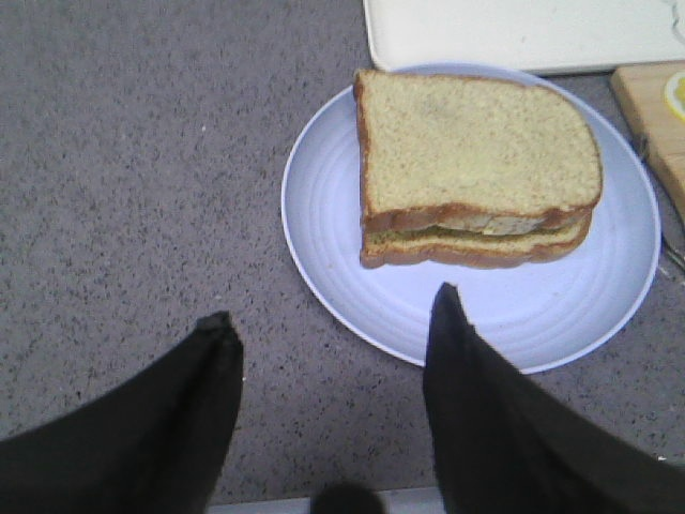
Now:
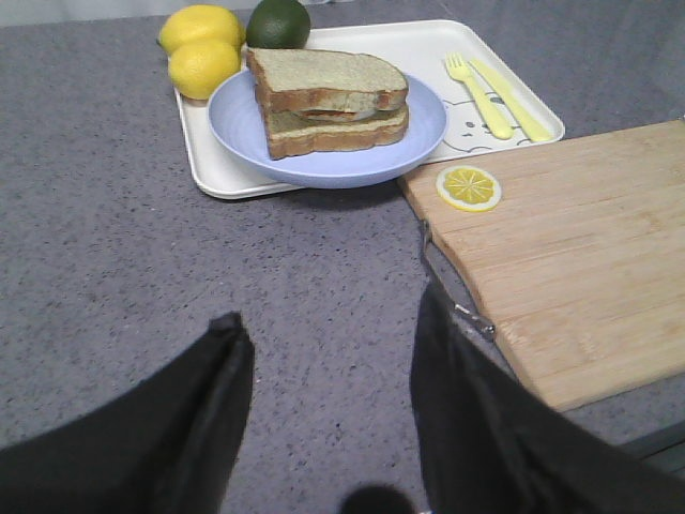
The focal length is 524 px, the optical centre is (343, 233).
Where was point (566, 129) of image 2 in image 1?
out of view
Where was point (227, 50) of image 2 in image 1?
out of view
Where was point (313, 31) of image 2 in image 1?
out of view
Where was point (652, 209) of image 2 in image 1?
out of view
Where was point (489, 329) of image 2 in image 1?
out of view
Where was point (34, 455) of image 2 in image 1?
on the gripper
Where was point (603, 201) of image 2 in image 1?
out of view
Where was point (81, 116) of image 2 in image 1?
out of view
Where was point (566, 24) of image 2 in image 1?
out of view
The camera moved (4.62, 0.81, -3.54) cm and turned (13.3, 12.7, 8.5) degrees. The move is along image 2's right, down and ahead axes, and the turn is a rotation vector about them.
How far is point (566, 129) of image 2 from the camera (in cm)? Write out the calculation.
Same point in image 1: out of view, so can't triangulate
Estimated depth: about 56.4 cm
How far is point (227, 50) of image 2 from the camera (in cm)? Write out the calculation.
Same point in image 1: out of view, so can't triangulate
Estimated depth: about 53.2 cm
